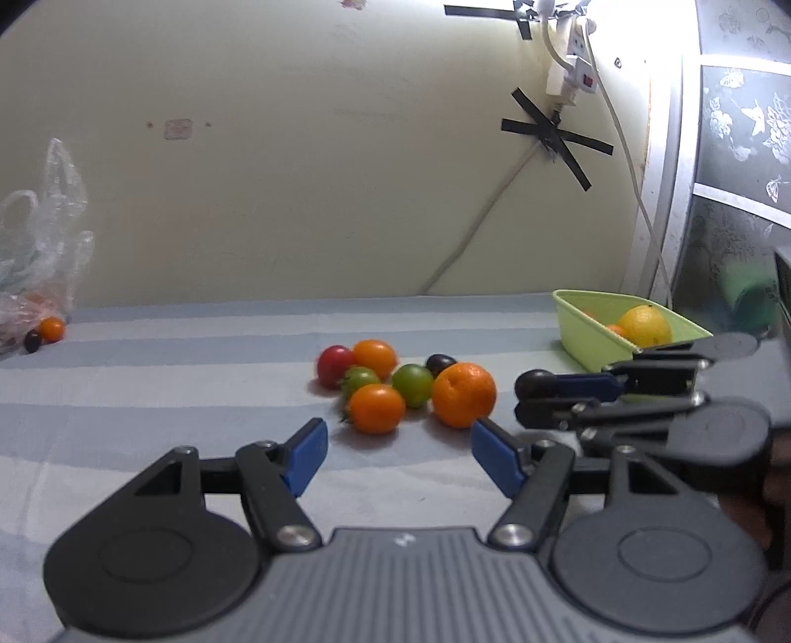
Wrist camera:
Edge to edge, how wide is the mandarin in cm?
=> 4.1 centimeters.
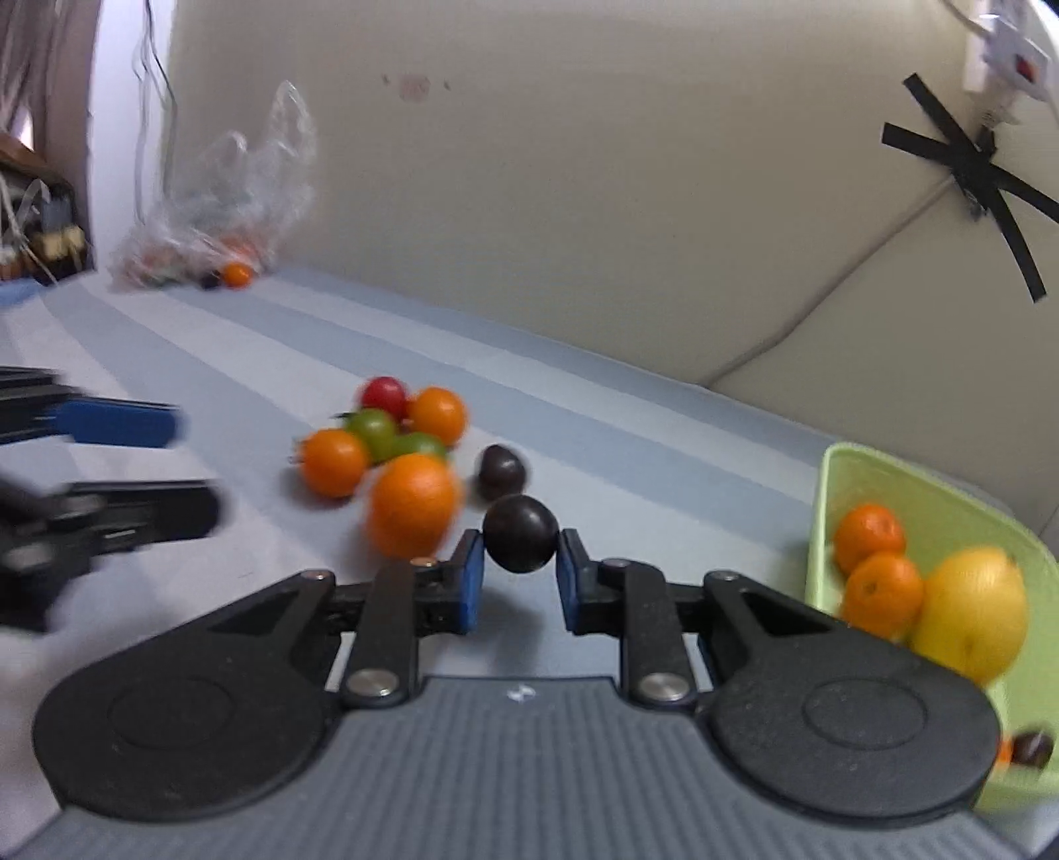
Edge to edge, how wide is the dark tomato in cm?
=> 2.2 centimeters.
